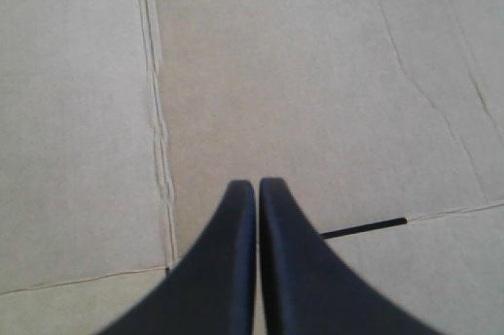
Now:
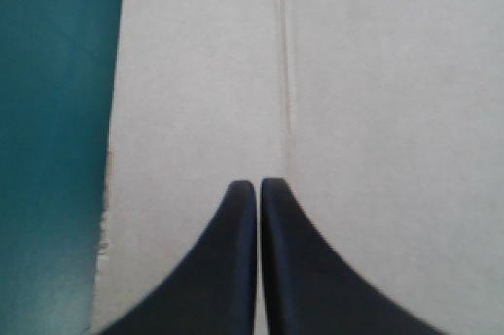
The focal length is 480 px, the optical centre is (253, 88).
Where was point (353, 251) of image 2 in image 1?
[227, 160]
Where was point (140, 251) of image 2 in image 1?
[3, 200]
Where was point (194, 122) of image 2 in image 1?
[55, 76]
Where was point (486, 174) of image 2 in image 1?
[336, 77]
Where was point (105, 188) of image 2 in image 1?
out of view
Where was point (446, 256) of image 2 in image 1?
[312, 148]
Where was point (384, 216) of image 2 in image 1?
[252, 125]
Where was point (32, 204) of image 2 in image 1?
out of view
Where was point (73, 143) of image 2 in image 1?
out of view
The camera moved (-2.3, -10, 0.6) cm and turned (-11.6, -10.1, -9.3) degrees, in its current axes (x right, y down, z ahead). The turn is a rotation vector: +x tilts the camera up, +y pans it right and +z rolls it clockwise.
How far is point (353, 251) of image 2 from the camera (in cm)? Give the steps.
Match in image 1: (227, 160)
Lens distortion: small
With the camera's turn undone = (227, 160) rotated by (11.6, 10.1, 9.3) degrees = (308, 64)
Shift in y = 64 − 251 = -187 px
Pixels from centre = 64 − 88 = -24 px
Depth = (focal length × move down − pixels from centre × move ahead) ÷ shift = (480 × (-10) − (-24) × 0.6) ÷ (-187) = (-4800 − (-14.4)) ÷ (-187) = -4785.6 ÷ (-187) = 25.6 cm
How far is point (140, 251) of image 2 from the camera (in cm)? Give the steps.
Match in image 1: (3, 200)
Lens distortion: small
With the camera's turn undone = (3, 200) rotated by (11.6, 10.1, 9.3) degrees = (100, 65)
Shift in y = 65 − 251 = -186 px
Pixels from centre = 65 − 88 = -23 px
Depth = (focal length × move down − pixels from centre × move ahead) ÷ shift = (480 × (-10) − (-23) × 0.6) ÷ (-186) = (-4800 − (-13.8)) ÷ (-186) = -4786.2 ÷ (-186) = 25.7 cm
